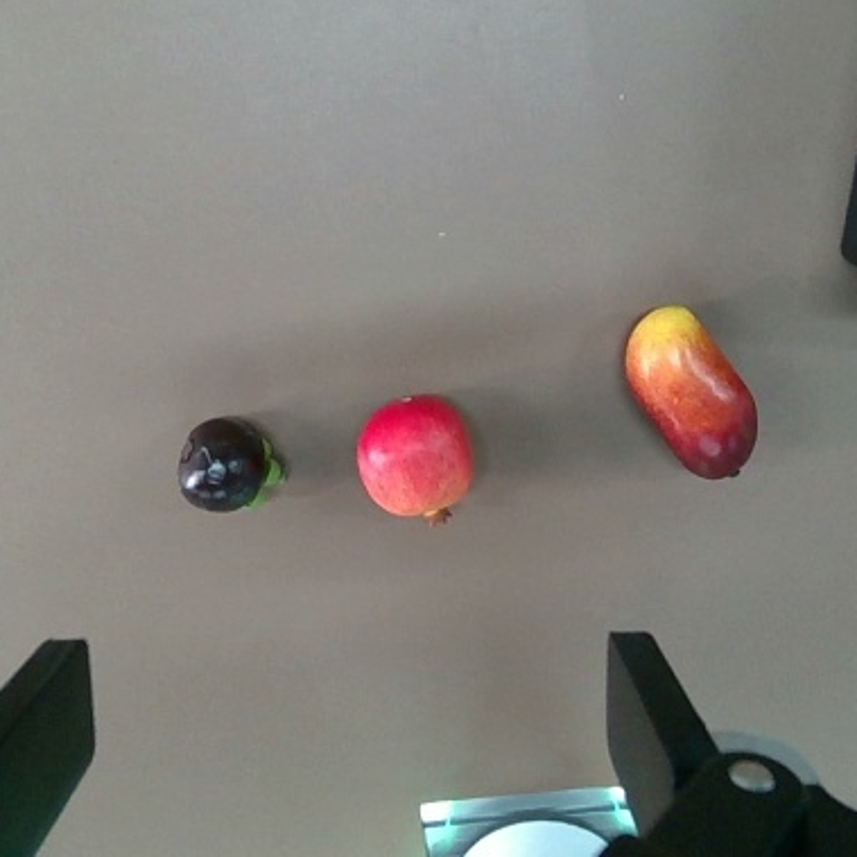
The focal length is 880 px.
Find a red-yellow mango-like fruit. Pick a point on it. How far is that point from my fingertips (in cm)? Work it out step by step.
Where the fingertips would meet: at (354, 655), depth ≈ 16.4 cm
Red-yellow mango-like fruit: at (686, 383), depth ≈ 55.3 cm
Forward = object depth − fingertip depth = 55.3 − 16.4 = 38.9 cm
Right of the fingertips ≈ 18.5 cm
Down from the fingertips ≈ -2.5 cm
Total distance = √(forward² + right² + down²) = √(38.9² + 18.5² + (-2.5)²) = 43.1 cm
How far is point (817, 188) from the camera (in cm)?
57.0
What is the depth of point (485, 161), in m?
0.57
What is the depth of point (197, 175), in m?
0.58
